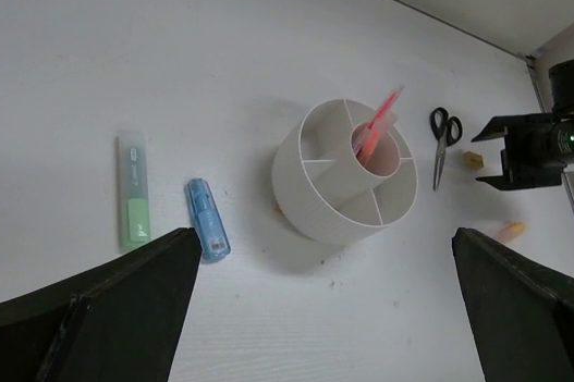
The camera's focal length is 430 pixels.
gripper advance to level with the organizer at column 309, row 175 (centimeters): 20.4
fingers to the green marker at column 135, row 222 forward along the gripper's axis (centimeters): 13.4
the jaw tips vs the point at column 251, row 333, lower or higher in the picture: higher
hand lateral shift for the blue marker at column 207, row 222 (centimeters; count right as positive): -12.5
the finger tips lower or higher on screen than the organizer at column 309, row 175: lower
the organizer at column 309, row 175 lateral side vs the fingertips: left
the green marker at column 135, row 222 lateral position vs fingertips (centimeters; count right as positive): -17.8
